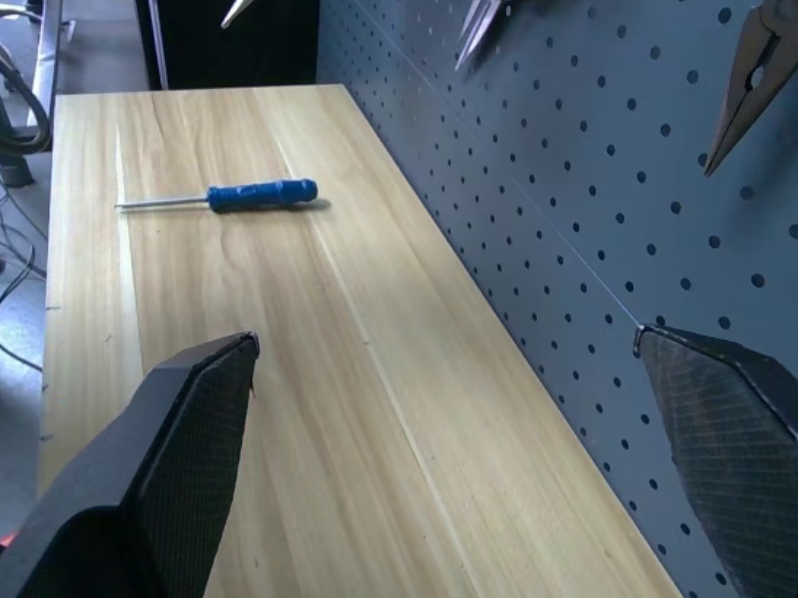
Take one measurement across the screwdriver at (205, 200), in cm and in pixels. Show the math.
Physical size ≈ 15.6 cm
Opposite edges: (123, 209), (317, 189)
Apparent size = √((317 − 123)² + (209 − 189)²) = 195 px
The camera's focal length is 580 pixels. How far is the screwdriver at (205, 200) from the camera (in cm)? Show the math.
Depth = focal length × physical size ÷ apparent size = 580 × 15.6 ÷ 195 = 46.4 cm
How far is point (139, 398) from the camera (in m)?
0.076
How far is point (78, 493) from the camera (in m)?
0.061
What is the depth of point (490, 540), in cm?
29.9
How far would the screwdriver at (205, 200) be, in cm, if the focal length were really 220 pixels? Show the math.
Depth = focal length × physical size ÷ apparent size = 220 × 15.6 ÷ 195 = 17.6 cm
